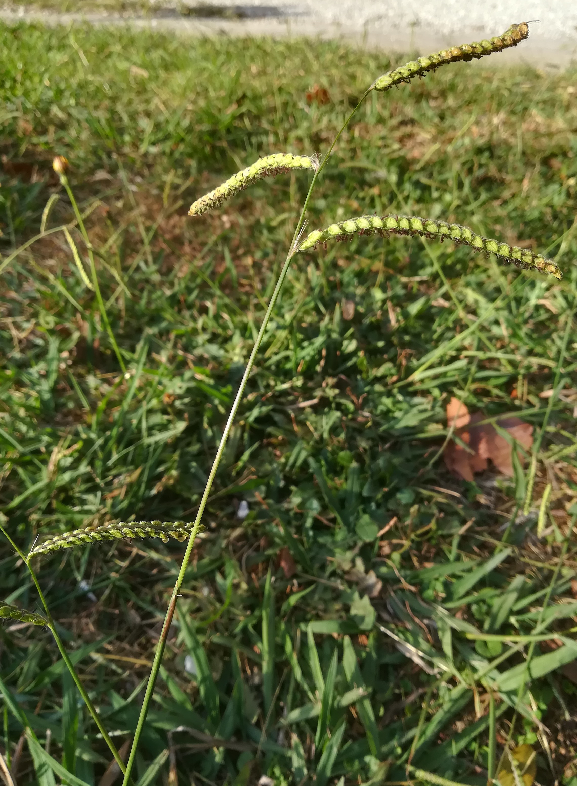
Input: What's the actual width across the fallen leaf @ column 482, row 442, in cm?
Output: To grasp the fallen leaf @ column 482, row 442, the gripper must open about 4.7 cm.
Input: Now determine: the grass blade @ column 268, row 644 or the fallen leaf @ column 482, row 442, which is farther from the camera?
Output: Between the grass blade @ column 268, row 644 and the fallen leaf @ column 482, row 442, the object deeper in the scene is the fallen leaf.
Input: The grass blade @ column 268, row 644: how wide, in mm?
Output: A grasp on the grass blade @ column 268, row 644 requires a jaw opening of about 5 mm.
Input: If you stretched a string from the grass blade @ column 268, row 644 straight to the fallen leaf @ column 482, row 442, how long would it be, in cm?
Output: From the grass blade @ column 268, row 644 to the fallen leaf @ column 482, row 442 it is 16.5 cm.
